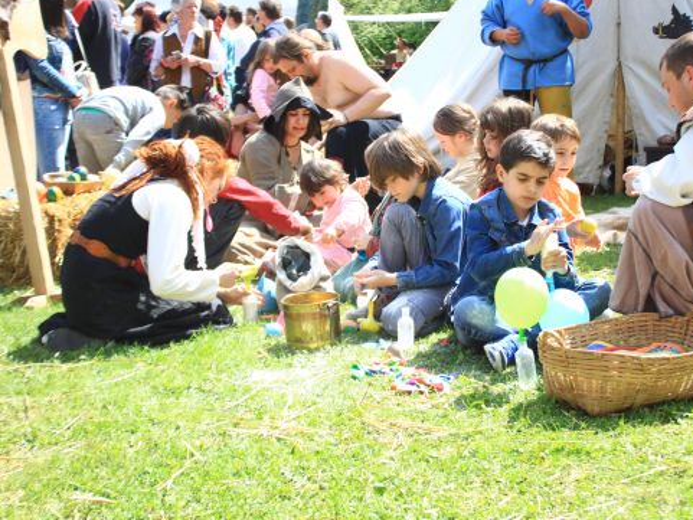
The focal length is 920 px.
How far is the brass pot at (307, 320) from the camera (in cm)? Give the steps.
Edges: (283, 320), (340, 320)
Actual size ~ 27.3 cm
Size in the image = 340 - 283 = 57 px
Distance from the camera = focal length * actual size / size in the image = 920 * 27.3 / 57 = 440.6 cm
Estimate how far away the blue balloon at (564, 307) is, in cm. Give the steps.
Edges: (540, 318), (590, 318)
Actual size ~ 22.1 cm
Size in the image = 590 - 540 = 50 px
Distance from the camera = focal length * actual size / size in the image = 920 * 22.1 / 50 = 406.6 cm
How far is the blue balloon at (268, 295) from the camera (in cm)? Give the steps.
Edges: (264, 276), (268, 314)
Actual size ~ 22.5 cm
Size in the image = sqrt((268 - 264)**2 + (314 - 276)**2) = 38 px
Distance from the camera = focal length * actual size / size in the image = 920 * 22.5 / 38 = 544.7 cm
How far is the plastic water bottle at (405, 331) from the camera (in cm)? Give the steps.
Edges: (405, 306), (405, 350)
Actual size ~ 20.5 cm
Size in the image = 350 - 306 = 44 px
Distance from the camera = focal length * actual size / size in the image = 920 * 20.5 / 44 = 428.6 cm
